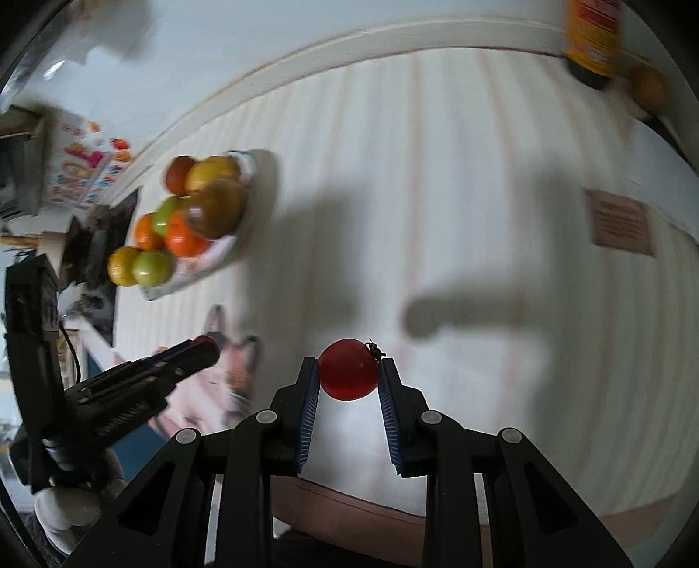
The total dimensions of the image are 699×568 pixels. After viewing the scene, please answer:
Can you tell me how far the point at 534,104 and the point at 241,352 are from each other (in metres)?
0.382

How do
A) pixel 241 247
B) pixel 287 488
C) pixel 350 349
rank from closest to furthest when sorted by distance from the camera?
pixel 350 349, pixel 287 488, pixel 241 247

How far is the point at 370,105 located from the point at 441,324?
0.751ft

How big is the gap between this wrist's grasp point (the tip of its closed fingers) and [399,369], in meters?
0.071

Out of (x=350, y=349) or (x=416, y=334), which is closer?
(x=350, y=349)

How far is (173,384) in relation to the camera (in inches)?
5.45

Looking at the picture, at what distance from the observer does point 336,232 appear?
225 millimetres

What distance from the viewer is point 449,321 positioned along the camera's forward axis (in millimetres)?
178

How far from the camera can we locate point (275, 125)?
0.286 meters

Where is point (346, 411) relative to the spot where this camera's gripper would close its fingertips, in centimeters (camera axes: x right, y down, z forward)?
(-0.3, 5.3, 7.1)

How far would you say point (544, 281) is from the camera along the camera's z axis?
0.500 ft

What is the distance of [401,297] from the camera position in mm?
195

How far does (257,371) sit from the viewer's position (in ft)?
0.795

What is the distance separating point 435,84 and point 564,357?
274mm

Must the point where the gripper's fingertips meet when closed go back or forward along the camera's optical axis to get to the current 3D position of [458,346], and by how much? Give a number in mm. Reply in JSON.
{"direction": "forward", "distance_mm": 44}

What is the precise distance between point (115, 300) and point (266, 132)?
515mm

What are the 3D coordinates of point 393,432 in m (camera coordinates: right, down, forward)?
(0.014, 0.041, 0.075)

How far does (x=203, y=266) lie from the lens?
282mm

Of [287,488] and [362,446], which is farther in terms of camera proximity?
[287,488]

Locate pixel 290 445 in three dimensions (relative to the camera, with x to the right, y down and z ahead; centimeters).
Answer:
(-1.6, 4.1, 6.6)

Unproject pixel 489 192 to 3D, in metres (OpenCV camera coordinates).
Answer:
(0.108, -0.080, 0.175)

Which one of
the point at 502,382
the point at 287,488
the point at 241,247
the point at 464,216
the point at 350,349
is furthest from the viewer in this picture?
the point at 241,247

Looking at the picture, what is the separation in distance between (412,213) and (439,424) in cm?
16.7

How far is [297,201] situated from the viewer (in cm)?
24.9

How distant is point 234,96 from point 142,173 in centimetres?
40.7

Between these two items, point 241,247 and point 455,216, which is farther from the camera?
point 241,247

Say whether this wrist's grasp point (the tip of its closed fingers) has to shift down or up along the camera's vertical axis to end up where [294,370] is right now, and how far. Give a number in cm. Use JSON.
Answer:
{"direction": "down", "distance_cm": 2.6}
